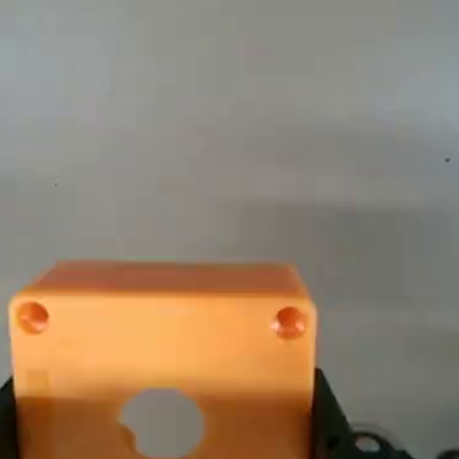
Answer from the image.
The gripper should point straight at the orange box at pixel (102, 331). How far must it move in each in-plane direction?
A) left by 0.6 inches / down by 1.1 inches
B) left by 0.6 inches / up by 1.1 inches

B

